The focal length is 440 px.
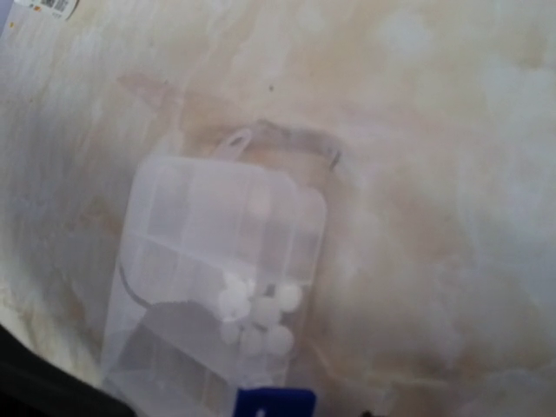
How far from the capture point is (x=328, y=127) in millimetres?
119

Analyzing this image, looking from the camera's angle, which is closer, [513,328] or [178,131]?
[513,328]

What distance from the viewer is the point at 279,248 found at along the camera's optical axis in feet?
0.392

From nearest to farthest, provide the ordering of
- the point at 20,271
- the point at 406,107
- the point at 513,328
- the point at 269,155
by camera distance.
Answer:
the point at 513,328 → the point at 406,107 → the point at 269,155 → the point at 20,271

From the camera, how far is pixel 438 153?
0.096 meters

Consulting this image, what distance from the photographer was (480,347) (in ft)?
0.273

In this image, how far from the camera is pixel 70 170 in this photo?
9.28 inches

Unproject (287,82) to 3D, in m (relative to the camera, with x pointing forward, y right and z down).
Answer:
(0.132, 0.004, -0.039)

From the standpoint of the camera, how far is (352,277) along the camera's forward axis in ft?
0.349

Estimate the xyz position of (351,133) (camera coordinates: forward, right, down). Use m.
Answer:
(0.113, 0.020, -0.020)

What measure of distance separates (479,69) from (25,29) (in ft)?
1.461

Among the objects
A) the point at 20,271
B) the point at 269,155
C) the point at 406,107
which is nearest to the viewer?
the point at 406,107

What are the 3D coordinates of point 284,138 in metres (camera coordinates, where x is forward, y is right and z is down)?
(0.129, 0.003, -0.021)

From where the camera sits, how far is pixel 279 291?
11.8 centimetres

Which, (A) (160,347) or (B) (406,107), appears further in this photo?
(A) (160,347)

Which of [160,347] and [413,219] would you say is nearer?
[413,219]

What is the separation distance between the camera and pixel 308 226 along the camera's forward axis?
0.116m

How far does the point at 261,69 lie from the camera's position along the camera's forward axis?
0.461 ft

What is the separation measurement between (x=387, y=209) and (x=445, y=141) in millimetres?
21

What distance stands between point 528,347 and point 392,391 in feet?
0.105

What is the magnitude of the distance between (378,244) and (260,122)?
0.187ft

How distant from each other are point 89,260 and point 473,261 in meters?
0.175
